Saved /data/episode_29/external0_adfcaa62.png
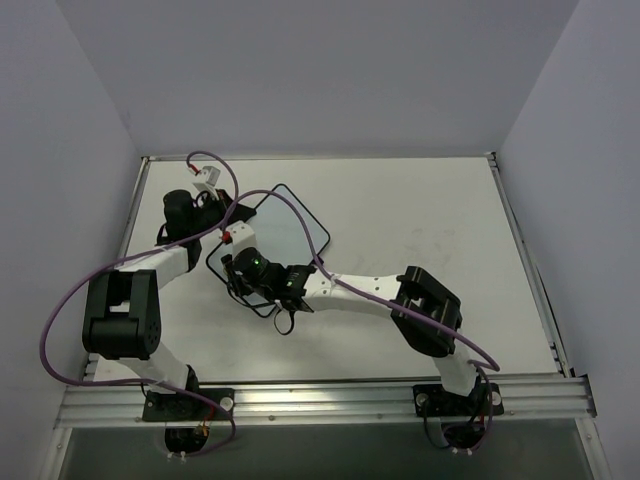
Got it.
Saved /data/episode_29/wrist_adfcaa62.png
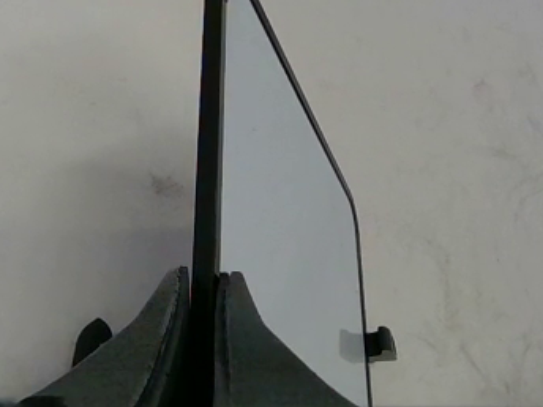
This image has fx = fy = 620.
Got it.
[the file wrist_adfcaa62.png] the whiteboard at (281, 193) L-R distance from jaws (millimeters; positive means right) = 22
